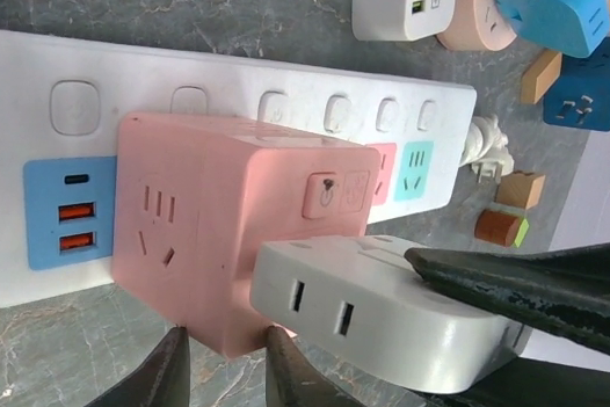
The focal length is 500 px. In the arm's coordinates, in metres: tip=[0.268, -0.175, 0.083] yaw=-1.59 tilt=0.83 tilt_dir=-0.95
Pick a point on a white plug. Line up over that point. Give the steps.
White plug: pixel (370, 312)
Where the gripper would land: (97, 258)
Gap right in the picture ~ -0.007 m, ignoring height (the point only appears right of the landing spot because of the viewpoint)
Gap up in the picture ~ 0.031 m, ignoring height (the point only appears below the landing spot because of the viewpoint)
Picture right, in the arm's axes = (cos(yaw), sin(yaw)) = (cos(-1.59), sin(-1.59)) = (-0.019, -1.000)
Picture up, in the arm's axes = (-sin(yaw), cos(yaw)) = (1.000, -0.019)
Move = gap right * picture right + gap up * picture up = -0.007 * (-0.019, -1.000) + 0.031 * (1.000, -0.019) = (0.031, 0.006) m
New position = tip + move = (0.268, -0.175) + (0.031, 0.006) = (0.299, -0.169) m
Distance to move = sqrt(0.031**2 + 0.006**2) = 0.032 m
Lined up before the move (within 0.02 m)? 0.032 >= 0.02, so no
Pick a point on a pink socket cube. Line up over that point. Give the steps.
Pink socket cube: pixel (219, 225)
Where the gripper would land: (97, 258)
Gap right in the picture ~ -0.006 m, ignoring height (the point only appears right of the landing spot because of the viewpoint)
Gap up in the picture ~ 0.037 m
Picture right, in the arm's axes = (cos(yaw), sin(yaw)) = (cos(-1.59), sin(-1.59)) = (-0.019, -1.000)
Picture up, in the arm's axes = (-sin(yaw), cos(yaw)) = (1.000, -0.019)
Move = gap right * picture right + gap up * picture up = -0.006 * (-0.019, -1.000) + 0.037 * (1.000, -0.019) = (0.037, 0.005) m
New position = tip + move = (0.268, -0.175) + (0.037, 0.005) = (0.305, -0.170) m
Distance to move = sqrt(0.037**2 + 0.005**2) = 0.037 m
Lined up before the move (within 0.02 m)? 0.037 >= 0.02, so no
